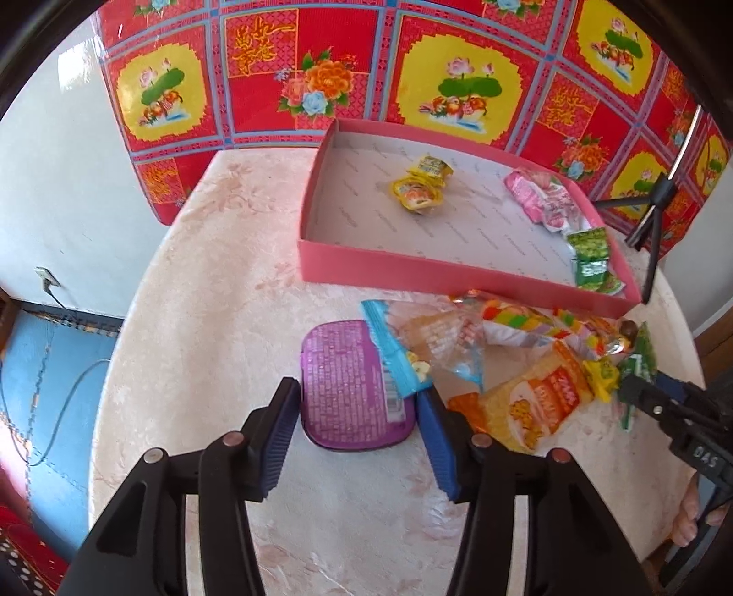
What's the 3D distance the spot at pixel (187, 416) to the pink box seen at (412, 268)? 13.4 cm
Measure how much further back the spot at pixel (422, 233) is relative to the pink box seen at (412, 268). 4.7 cm
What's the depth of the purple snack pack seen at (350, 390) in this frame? 10.3 cm
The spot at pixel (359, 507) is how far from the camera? 10.1 cm
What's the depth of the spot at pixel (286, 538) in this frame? 8.9 cm
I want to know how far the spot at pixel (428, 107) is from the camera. 20.0 cm
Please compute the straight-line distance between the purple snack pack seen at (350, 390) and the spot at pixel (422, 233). 12.7 cm
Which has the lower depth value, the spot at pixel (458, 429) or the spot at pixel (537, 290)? The spot at pixel (458, 429)
